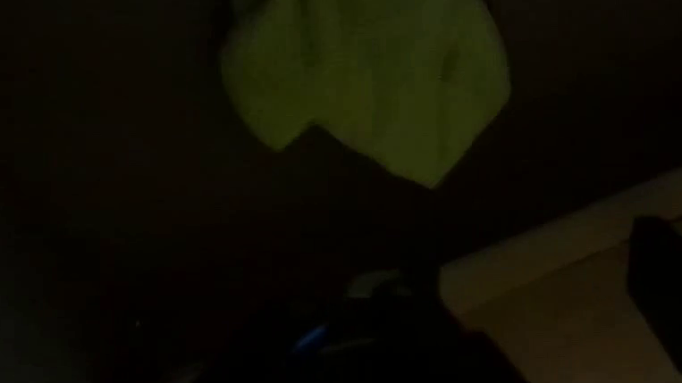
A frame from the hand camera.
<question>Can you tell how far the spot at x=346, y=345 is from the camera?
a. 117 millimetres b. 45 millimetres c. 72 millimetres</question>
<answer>a</answer>
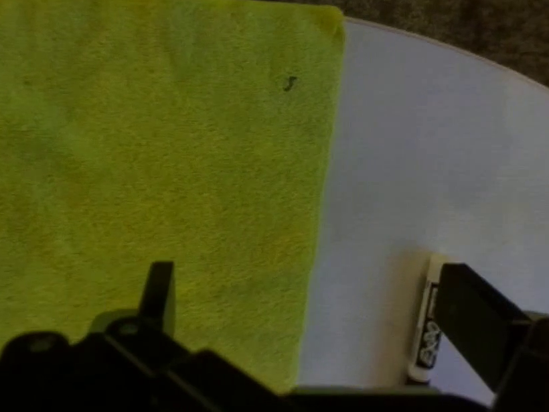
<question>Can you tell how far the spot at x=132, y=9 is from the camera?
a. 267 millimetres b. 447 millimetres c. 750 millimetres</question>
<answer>a</answer>
